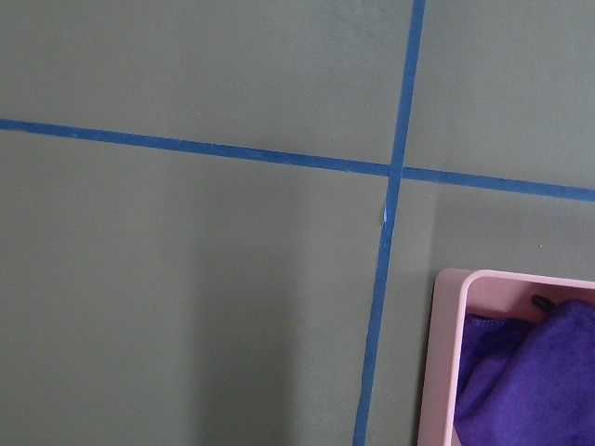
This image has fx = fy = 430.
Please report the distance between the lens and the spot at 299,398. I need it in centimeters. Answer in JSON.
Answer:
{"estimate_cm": 37.4}
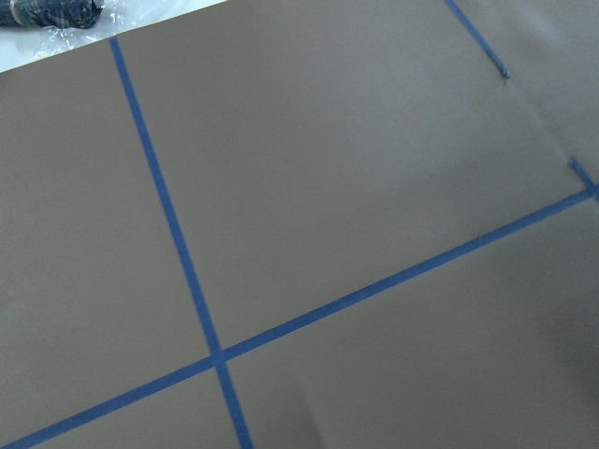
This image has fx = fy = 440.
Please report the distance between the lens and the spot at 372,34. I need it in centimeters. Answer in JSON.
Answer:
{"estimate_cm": 51.9}
